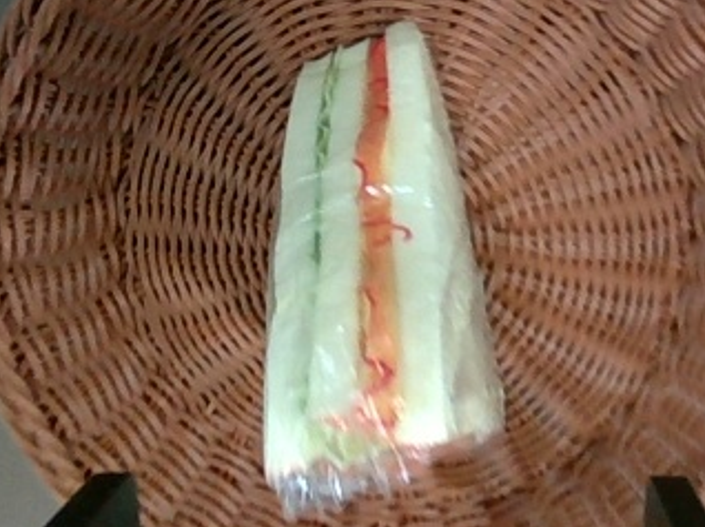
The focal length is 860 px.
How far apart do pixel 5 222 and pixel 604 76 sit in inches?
8.47

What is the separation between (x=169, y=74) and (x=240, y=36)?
0.101ft

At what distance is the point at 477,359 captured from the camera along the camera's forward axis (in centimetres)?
25.6

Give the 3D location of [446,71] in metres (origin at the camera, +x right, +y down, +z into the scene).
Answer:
(0.034, -0.069, 0.303)

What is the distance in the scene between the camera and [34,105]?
0.31m

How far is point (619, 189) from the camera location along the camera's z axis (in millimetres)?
301

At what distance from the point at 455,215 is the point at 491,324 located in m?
0.07

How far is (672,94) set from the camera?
0.945 ft

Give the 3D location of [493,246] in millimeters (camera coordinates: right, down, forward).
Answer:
(52, -6, 311)

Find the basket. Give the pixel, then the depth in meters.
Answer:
(635,116), 0.298 meters

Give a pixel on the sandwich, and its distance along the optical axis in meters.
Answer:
(371, 282), 0.234 meters

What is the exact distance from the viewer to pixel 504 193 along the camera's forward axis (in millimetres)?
308

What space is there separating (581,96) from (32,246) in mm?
203

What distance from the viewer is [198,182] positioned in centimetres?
33.3

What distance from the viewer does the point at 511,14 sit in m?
0.30

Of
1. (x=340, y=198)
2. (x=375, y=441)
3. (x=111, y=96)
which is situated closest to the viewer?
(x=375, y=441)

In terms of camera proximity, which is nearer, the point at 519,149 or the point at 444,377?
the point at 444,377

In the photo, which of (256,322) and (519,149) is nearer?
(519,149)

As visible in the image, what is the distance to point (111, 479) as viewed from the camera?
0.491 ft
